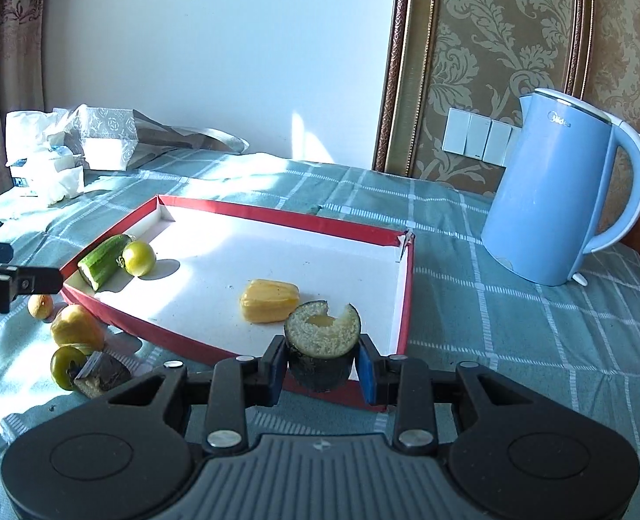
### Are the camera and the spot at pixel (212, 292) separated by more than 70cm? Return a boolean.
False

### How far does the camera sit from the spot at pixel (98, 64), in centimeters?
72.0cm.

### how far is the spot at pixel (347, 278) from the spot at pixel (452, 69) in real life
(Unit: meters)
0.477m.

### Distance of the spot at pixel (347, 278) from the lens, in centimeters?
31.8cm.

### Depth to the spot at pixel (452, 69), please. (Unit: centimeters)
50.4cm.

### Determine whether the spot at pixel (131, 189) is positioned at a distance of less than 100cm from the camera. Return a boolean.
True

